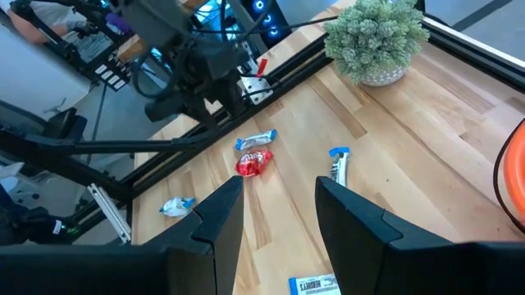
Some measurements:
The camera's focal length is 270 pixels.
**Find the left/right offset of the reddish sweet at 250,166 relative to the tips of the gripper. Use cm.**
3.2 centimeters to the left

**Next target the bushy green potted plant at 376,32: what gripper-frame move gets the fingertips there? Use cm.**
15.6 centimeters to the right, 7.5 centimeters up, 32.6 centimeters forward

**How far ahead of the fingertips, in the direction they point, is the reddish sweet at 250,166? Use cm.**
About 36.7 centimeters

